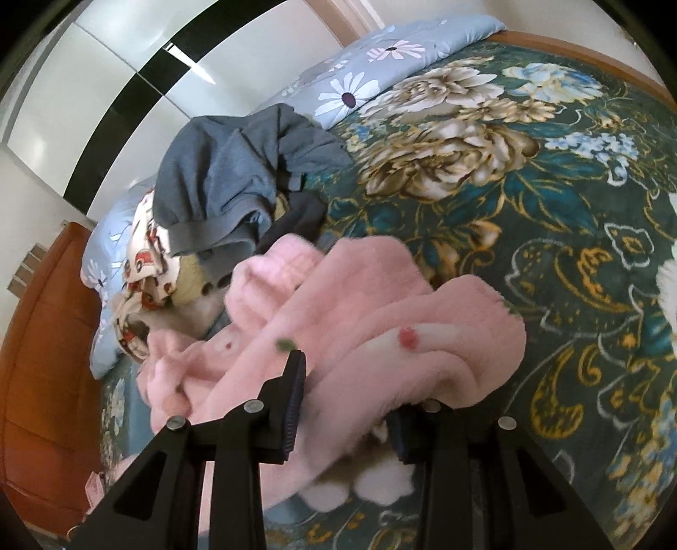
Q: Estimate the real-world distance between pixel (155, 109) and pixel (114, 297). Answer in centimeters.
A: around 138.8 centimetres
Q: Estimate the real-world distance between pixel (390, 207) and pixel (295, 189). Answer in centimeters.
A: around 18.3 centimetres
Q: Estimate the real-world distance between pixel (546, 378) and pixel (202, 281). Answer in centimeters.
A: around 38.6 centimetres
Q: Which would the camera see as farther away: pixel (546, 378) or pixel (202, 281)?
A: pixel (202, 281)
